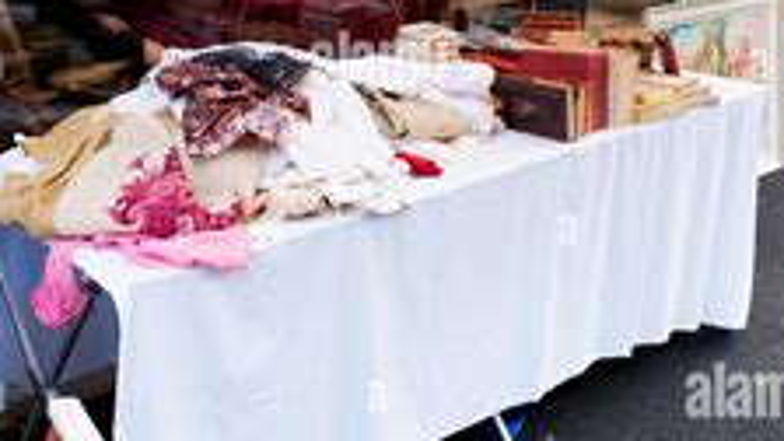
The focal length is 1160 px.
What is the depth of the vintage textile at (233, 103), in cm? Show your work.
Opposite edges: (156, 71), (309, 70)
Physical size ≈ 36.3 cm
Apparent size = √((309 - 156)² + (71 - 70)²) = 153 px
Depth = focal length × physical size / apparent size = 1160 × 36.3 / 153 = 275.2 cm
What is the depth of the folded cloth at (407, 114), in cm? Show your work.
Opposite edges: (369, 107), (473, 133)
Physical size ≈ 29.0 cm
Apparent size = √((473 - 369)² + (133 - 107)²) = 107 px
Depth = focal length × physical size / apparent size = 1160 × 29.0 / 107 = 314.4 cm
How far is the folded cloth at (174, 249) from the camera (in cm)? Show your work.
Opposite edges: (95, 247), (250, 234)
Physical size ≈ 32.3 cm
Apparent size = √((250 - 95)² + (247 - 234)²) = 156 px
Depth = focal length × physical size / apparent size = 1160 × 32.3 / 156 = 240.2 cm
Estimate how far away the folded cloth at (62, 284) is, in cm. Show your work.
Opposite edges: (80, 241), (49, 328)
Physical size ≈ 19.7 cm
Apparent size = √((80 - 49)² + (328 - 241)²) = 92 px
Depth = focal length × physical size / apparent size = 1160 × 19.7 / 92 = 248.4 cm
